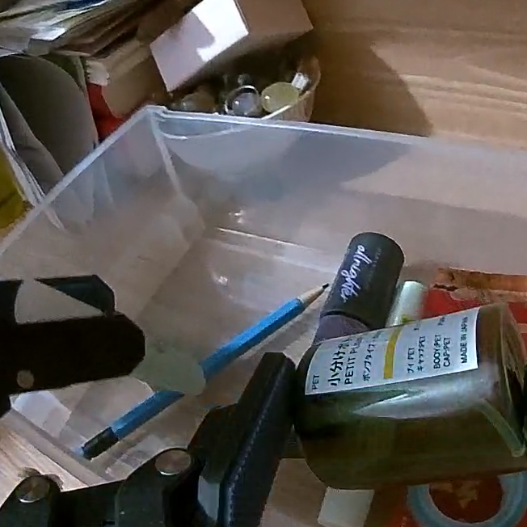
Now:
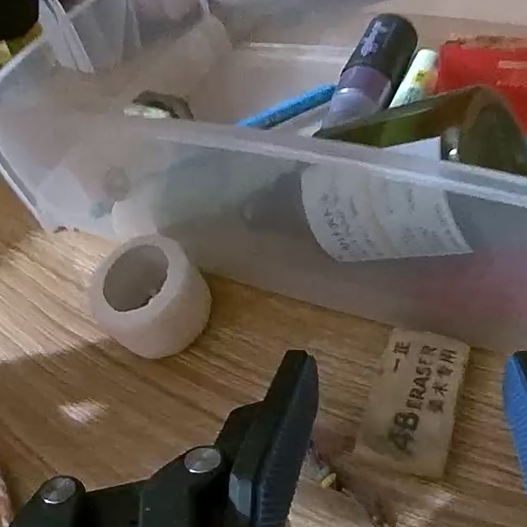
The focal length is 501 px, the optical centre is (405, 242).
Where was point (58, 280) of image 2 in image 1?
hidden
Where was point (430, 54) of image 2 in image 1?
[416, 289]
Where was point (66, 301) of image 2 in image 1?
hidden
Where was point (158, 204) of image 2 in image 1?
hidden
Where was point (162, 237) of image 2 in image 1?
hidden
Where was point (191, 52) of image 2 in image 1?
[162, 239]
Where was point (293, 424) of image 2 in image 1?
on the gripper
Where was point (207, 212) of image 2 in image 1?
out of view
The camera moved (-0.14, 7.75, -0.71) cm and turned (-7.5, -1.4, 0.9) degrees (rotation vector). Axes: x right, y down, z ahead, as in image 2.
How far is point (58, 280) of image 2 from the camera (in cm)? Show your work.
Match in image 1: hidden, so can't triangulate
Depth by eye ≈ 17.9 cm
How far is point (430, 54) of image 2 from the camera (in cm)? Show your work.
Match in image 1: (416, 289)
Lens distortion: too large to triangulate
Depth by eye ≈ 21.8 cm
